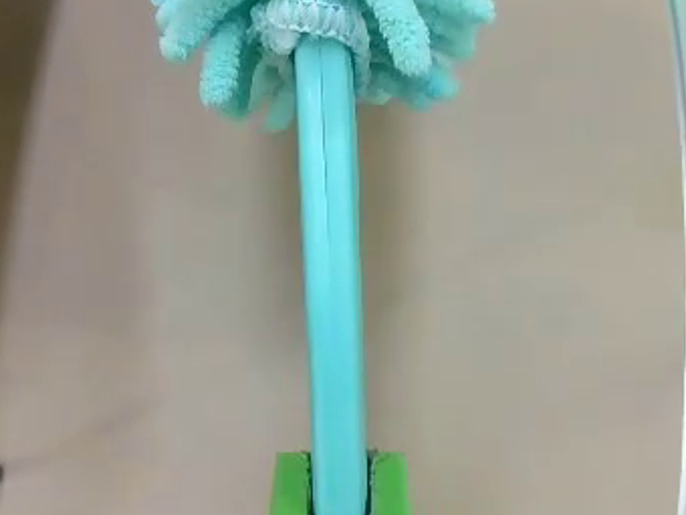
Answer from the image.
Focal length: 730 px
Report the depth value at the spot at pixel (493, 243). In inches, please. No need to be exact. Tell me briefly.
Depth: 16 inches.
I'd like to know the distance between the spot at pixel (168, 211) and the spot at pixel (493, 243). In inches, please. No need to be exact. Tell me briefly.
Looks like 7 inches.
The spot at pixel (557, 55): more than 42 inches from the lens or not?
no
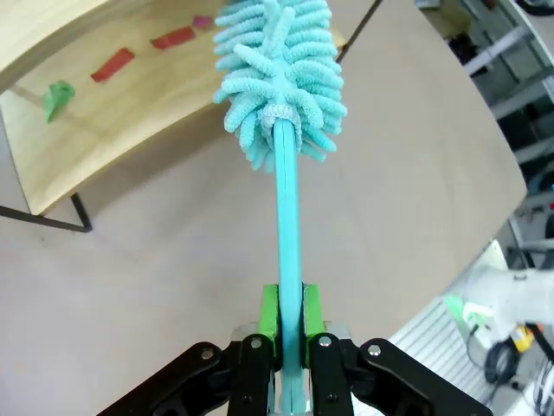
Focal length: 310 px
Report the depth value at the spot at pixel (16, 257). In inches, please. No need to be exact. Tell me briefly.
Depth: 14 inches.
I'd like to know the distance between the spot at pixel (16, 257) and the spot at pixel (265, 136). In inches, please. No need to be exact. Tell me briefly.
Looks like 19 inches.
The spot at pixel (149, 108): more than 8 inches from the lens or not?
yes
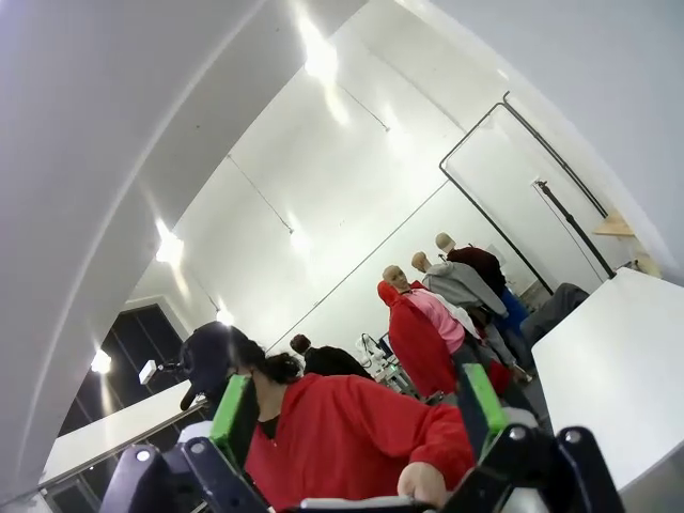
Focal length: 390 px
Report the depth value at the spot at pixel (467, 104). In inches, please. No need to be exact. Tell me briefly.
Depth: 220 inches.
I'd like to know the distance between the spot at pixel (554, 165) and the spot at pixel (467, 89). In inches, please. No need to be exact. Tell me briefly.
Looks like 115 inches.
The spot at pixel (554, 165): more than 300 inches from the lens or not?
no
